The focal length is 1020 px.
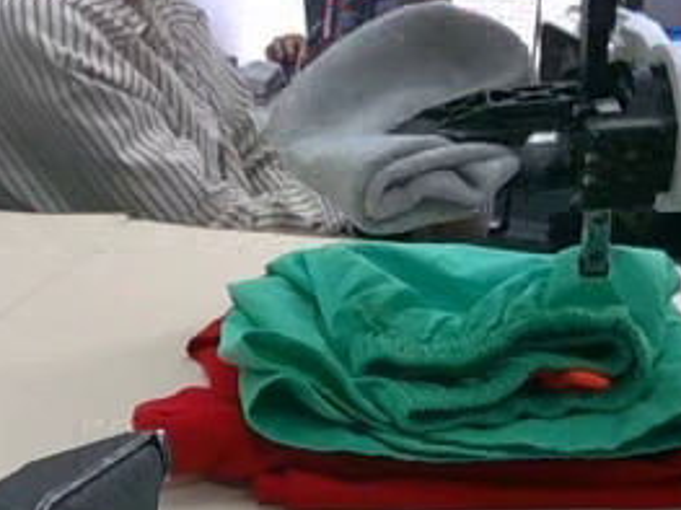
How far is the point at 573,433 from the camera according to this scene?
0.391m

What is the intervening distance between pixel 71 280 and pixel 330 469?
0.325m

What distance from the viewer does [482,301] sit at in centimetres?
50.4

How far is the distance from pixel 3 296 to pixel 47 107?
0.372 meters

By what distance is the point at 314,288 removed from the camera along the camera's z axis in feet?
1.574

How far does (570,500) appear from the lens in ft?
1.280

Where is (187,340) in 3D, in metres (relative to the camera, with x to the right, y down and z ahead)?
(-0.084, 0.048, 0.565)

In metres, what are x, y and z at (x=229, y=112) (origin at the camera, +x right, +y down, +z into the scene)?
(-0.118, -0.149, 1.116)

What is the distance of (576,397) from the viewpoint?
1.369ft

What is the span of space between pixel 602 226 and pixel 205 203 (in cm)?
61.4

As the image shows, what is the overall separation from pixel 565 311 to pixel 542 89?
0.333ft

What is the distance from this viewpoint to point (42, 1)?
966mm

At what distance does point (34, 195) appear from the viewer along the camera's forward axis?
38.85 inches

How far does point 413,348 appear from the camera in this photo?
43.8 centimetres

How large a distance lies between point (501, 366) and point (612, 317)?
2.00 inches

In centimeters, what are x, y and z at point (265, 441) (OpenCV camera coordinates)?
(-3.0, 7.4, 39.8)

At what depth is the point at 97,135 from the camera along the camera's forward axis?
96.2cm
